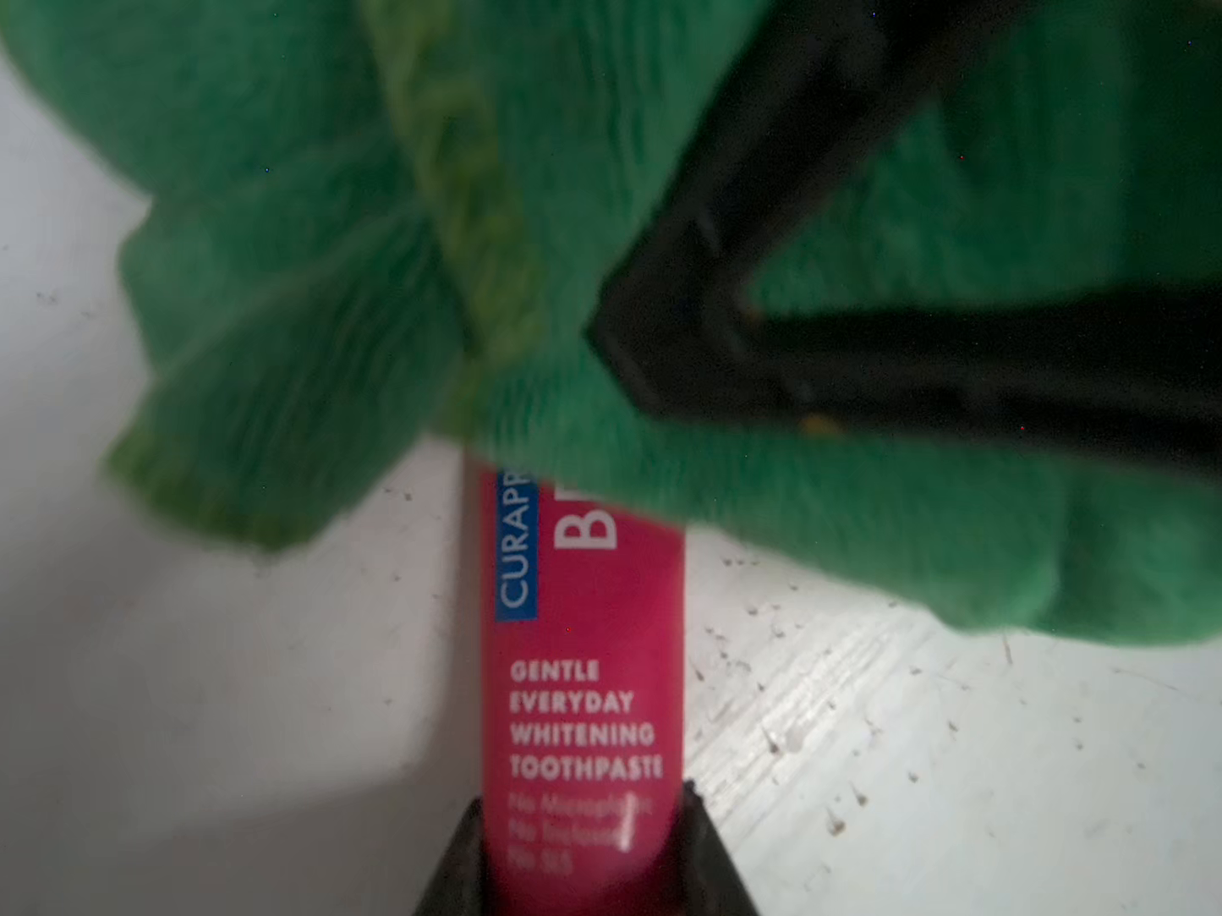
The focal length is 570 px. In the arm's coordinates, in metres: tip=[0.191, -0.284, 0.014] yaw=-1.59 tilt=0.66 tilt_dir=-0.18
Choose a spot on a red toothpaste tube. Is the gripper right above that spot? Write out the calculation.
Red toothpaste tube: at (583, 686)
Spot straight below the gripper: (575, 819)
Gap right in the image ≈ 0.000 m
Gap up in the image ≈ 0.022 m
Image right, in the arm's axes = (cos(yaw), sin(yaw)) = (cos(-1.59), sin(-1.59)) = (-0.019, -1.000)
Image up, in the arm's axes = (-sin(yaw), cos(yaw)) = (1.000, -0.019)
Move = gap right · image right + gap up · image up = 0.000 · (-0.019, -1.000) + 0.022 · (1.000, -0.019) = (0.022, 0.000) m
New position = tip + move = (0.191, -0.284) + (0.022, 0.000) = (0.213, -0.284) m
Distance to move = √(0.022² + 0.000²) = 0.022 m
Lined up (within 0.02 m)? 0.022 ≥ 0.02, so no
